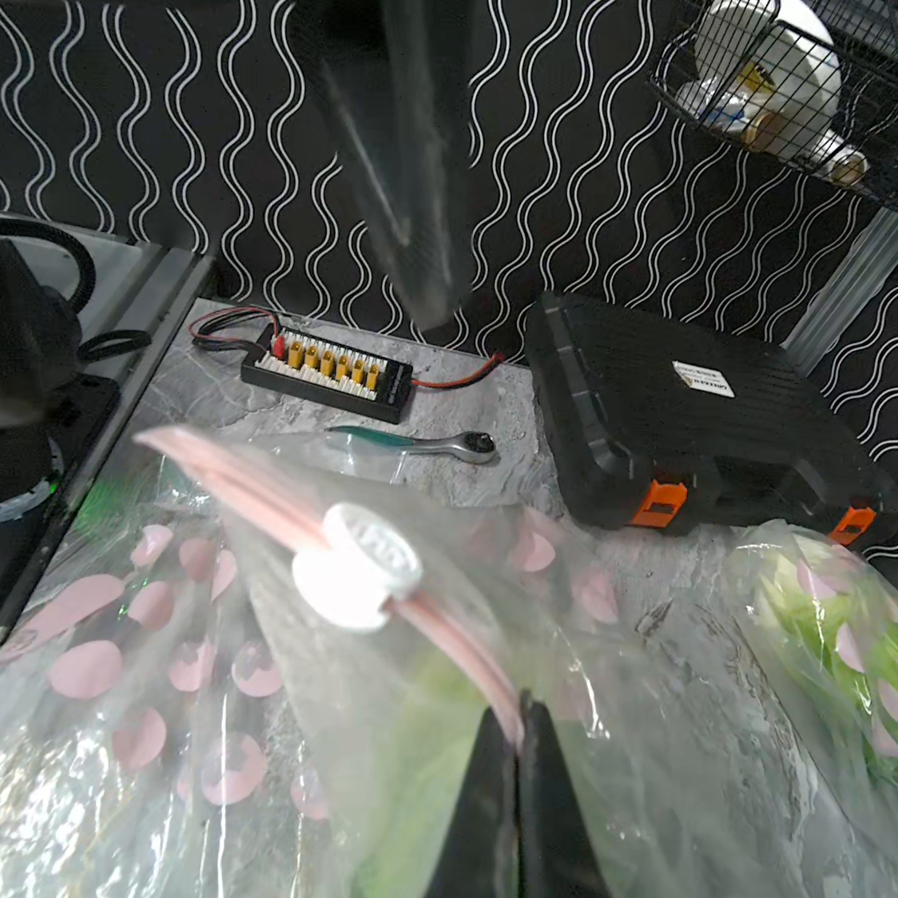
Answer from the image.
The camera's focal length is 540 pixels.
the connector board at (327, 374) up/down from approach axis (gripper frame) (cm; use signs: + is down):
+8.1
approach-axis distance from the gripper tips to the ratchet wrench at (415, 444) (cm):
35.0
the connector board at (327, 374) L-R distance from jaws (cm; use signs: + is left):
+17.4
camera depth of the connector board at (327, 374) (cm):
47.4
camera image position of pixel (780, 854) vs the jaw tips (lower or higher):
lower
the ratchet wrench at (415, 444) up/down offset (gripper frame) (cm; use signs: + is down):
+12.9
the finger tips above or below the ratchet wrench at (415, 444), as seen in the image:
below
